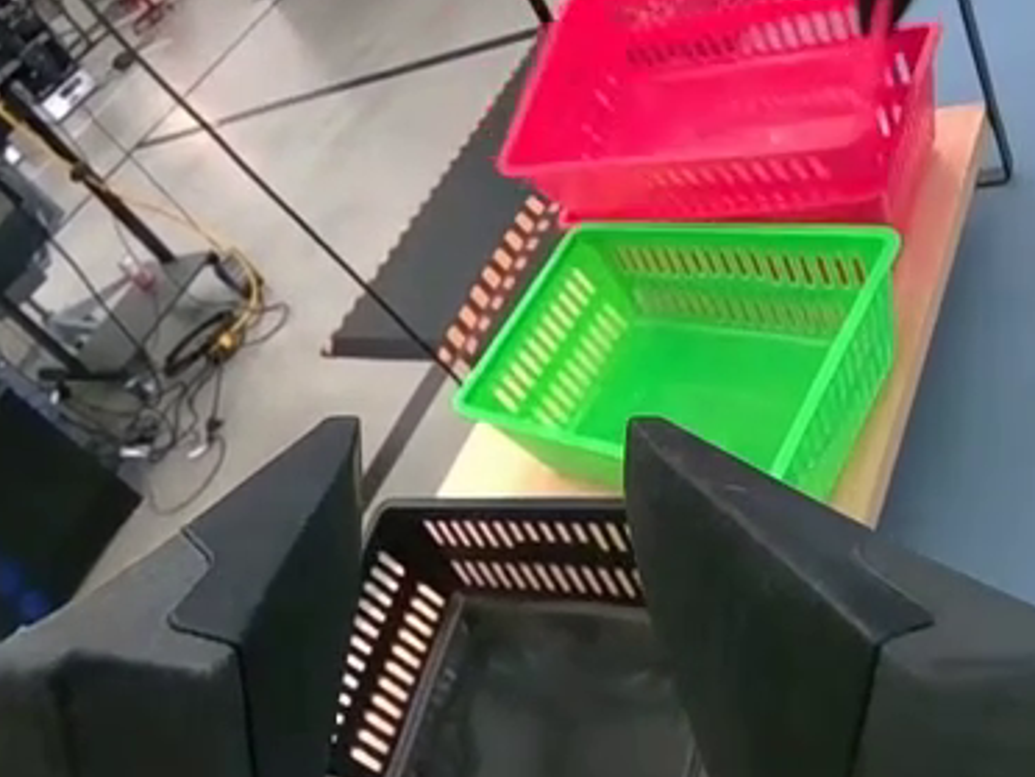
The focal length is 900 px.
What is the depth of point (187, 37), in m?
5.904
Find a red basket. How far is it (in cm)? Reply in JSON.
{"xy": [716, 107], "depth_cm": 45.6}
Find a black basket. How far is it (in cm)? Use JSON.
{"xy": [504, 703], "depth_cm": 34.8}
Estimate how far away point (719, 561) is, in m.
0.079
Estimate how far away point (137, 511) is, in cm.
266.4
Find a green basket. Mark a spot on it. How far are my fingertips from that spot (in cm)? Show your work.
Where the fingertips would meet: at (493, 467), depth ≈ 11.0 cm
Green basket: at (710, 327), depth ≈ 41.9 cm
Forward = object depth − fingertip depth = 41.9 − 11.0 = 30.9 cm
Right of the fingertips ≈ 13.0 cm
Down from the fingertips ≈ -1.1 cm
Total distance = √(forward² + right² + down²) = √(30.9² + 13.0² + (-1.1)²) = 33.5 cm
